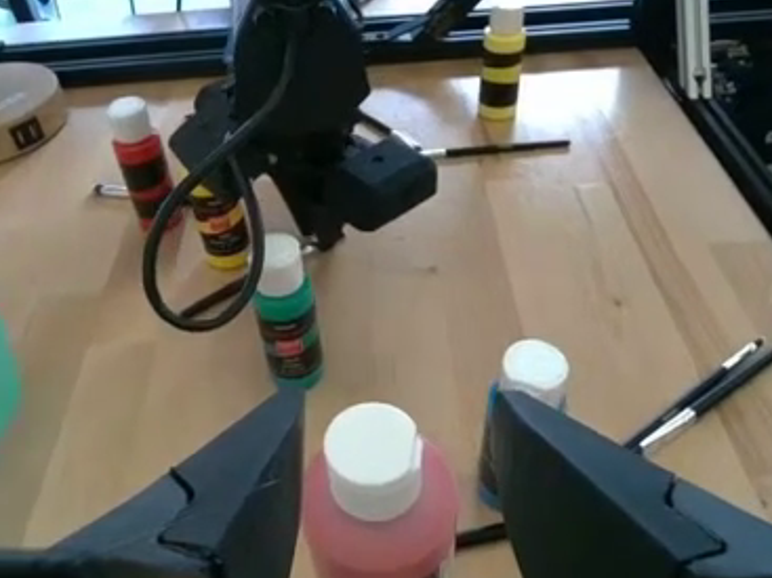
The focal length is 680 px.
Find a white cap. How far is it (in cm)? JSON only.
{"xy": [373, 442], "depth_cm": 18.9}
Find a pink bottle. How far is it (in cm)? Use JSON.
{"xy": [381, 494], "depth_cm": 18.4}
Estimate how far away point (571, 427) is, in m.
0.090
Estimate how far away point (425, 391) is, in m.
0.400
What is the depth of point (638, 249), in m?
0.474
